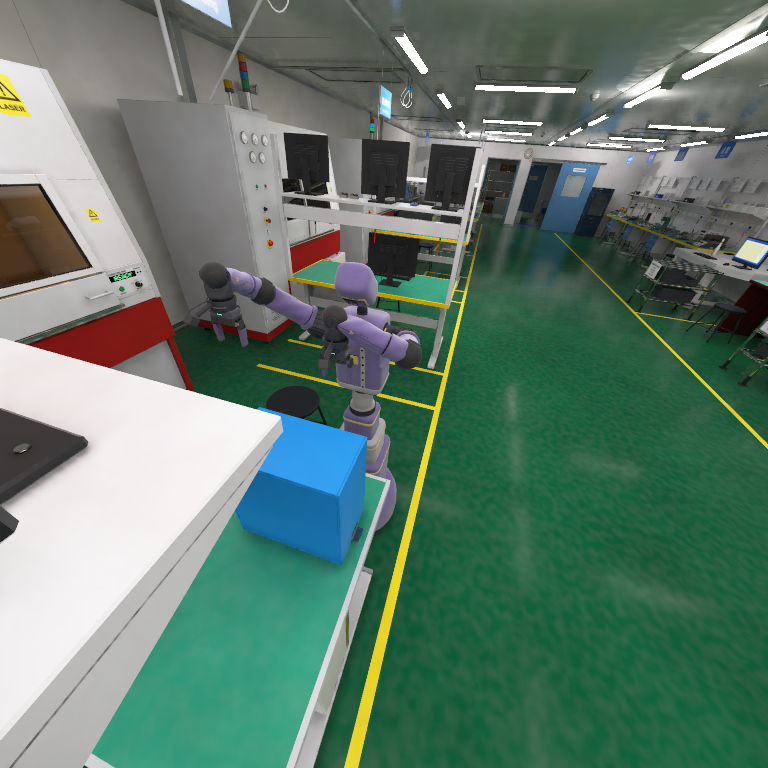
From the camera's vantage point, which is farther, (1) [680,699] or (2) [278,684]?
(1) [680,699]

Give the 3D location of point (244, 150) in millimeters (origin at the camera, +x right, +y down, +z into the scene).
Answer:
(-1077, -1803, 2278)

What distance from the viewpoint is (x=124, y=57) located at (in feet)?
7.868

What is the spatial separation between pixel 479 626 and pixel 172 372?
8.087ft

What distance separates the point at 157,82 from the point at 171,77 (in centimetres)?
18.6

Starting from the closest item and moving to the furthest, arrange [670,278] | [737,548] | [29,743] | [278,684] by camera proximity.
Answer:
[29,743] → [278,684] → [737,548] → [670,278]

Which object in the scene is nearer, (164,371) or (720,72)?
(164,371)

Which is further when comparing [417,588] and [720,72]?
[720,72]

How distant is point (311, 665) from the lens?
647 millimetres

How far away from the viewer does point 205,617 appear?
70.0 centimetres

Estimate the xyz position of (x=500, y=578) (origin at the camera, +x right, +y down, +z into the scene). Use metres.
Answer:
(0.605, 1.009, 1.531)

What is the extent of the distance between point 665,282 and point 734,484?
3.870 meters

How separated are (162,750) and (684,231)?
10.409 metres

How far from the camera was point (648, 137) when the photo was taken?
7047 millimetres

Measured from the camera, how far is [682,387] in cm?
312.2

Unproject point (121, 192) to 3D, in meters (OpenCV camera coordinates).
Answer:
(-2.303, -1.680, 2.588)

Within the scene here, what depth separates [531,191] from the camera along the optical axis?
13.794 m

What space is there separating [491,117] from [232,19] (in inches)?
221.49

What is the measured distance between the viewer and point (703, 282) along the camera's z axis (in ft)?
15.976

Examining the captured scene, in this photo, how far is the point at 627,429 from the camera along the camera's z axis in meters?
2.528

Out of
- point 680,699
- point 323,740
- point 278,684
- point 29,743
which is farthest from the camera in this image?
point 680,699

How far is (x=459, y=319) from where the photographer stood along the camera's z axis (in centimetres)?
413.7

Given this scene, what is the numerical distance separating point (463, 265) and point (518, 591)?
6.285 meters
